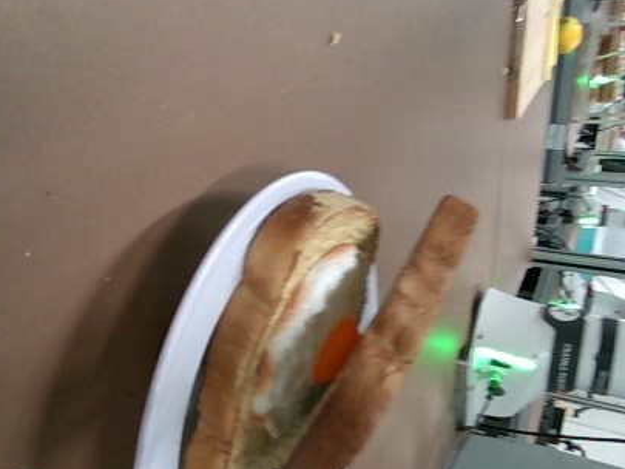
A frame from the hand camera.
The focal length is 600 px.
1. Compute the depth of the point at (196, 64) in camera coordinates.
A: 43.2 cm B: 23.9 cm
B: 23.9 cm
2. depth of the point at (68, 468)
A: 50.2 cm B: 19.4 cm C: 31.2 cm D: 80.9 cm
B: 19.4 cm
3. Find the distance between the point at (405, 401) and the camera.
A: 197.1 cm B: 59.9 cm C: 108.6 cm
B: 59.9 cm
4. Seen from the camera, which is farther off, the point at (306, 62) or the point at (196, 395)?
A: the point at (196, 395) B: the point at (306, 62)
B: the point at (306, 62)
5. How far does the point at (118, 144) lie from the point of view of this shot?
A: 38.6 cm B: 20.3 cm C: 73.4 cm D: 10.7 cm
B: 20.3 cm
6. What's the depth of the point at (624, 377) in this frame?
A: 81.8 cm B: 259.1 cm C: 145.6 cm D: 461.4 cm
A: 81.8 cm
